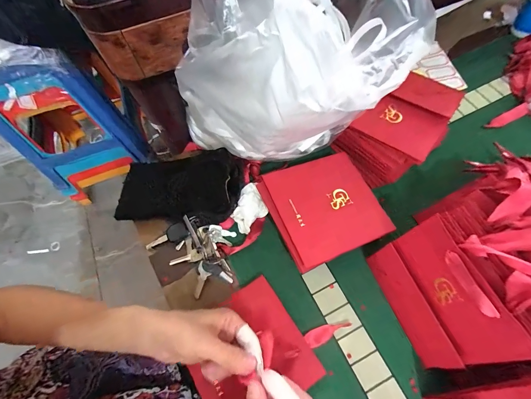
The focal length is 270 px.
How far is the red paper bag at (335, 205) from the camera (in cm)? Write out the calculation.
Edge pixels: (304, 162), (348, 252)
Actual span ≈ 13.9 cm
Apparent span = √((348 − 304)² + (252 − 162)²) = 100 px
Depth = focal length × actual span / apparent span = 270 × 13.9 / 100 = 37.5 cm
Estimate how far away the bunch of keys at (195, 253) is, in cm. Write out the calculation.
Edge pixels: (175, 223), (233, 284)
Actual span ≈ 12.8 cm
Apparent span = √((233 − 175)² + (284 − 223)²) = 84 px
Depth = focal length × actual span / apparent span = 270 × 12.8 / 84 = 41.1 cm
